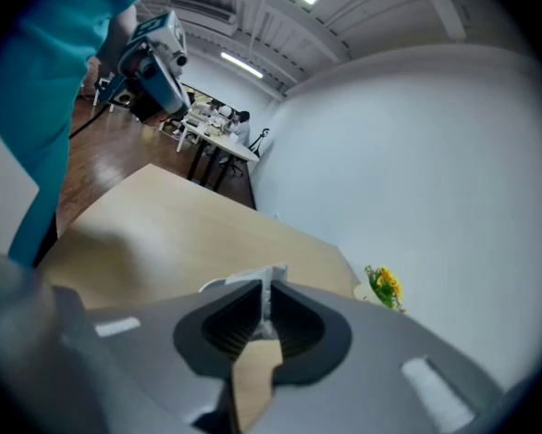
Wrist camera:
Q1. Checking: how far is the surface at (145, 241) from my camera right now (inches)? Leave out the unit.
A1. 7.5

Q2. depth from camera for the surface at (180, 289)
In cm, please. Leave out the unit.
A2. 17.7

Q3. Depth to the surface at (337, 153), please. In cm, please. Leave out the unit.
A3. 107.5

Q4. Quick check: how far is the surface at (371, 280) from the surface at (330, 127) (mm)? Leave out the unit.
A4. 1450

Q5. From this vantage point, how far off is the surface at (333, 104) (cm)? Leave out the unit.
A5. 132.1

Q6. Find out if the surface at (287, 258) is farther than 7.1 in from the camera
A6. yes

